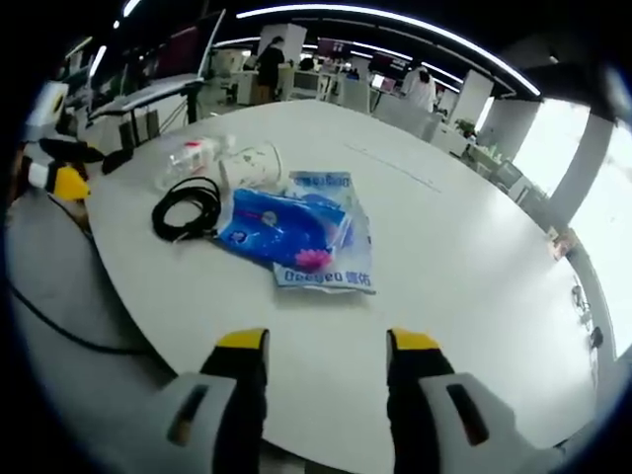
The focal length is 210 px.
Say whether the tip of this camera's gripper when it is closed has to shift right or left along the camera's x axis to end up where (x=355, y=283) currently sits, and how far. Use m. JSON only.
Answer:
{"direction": "right", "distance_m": 0.020}

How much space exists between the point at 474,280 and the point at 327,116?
0.779m

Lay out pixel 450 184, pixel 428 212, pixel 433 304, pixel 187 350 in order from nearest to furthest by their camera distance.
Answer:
pixel 187 350 → pixel 433 304 → pixel 428 212 → pixel 450 184

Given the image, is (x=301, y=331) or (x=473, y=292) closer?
(x=301, y=331)

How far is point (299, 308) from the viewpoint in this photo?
0.635 feet

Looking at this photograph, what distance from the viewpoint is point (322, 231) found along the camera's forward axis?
0.225 metres

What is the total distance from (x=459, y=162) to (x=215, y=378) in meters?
1.172

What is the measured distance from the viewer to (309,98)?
95.52 inches

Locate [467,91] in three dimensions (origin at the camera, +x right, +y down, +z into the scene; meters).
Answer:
(3.375, -3.517, 3.051)

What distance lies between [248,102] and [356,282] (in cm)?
441.6

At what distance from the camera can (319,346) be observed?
17.2 centimetres

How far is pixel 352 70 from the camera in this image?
2871 millimetres

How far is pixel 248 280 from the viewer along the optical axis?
7.87 inches

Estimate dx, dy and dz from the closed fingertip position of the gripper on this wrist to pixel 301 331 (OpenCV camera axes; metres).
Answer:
(-0.032, 0.029, 0.050)

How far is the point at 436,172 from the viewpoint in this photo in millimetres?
583

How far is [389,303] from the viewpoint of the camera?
0.219 m

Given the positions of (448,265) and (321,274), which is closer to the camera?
(321,274)

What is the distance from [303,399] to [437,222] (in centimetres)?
37.1

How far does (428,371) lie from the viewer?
0.214 ft

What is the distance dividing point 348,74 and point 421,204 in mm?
3829

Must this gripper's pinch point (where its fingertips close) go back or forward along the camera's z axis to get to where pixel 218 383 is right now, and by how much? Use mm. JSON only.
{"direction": "back", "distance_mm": 73}

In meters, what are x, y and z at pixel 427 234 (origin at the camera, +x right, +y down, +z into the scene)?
(0.175, -0.009, 0.326)

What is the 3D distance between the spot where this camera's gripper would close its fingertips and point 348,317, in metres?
0.074

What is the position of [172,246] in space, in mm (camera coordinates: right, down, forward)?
(-183, 8, 201)

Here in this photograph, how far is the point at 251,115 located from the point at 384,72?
296.7cm

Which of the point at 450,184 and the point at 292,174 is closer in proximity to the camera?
the point at 292,174

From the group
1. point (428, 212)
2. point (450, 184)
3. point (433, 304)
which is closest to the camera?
point (433, 304)
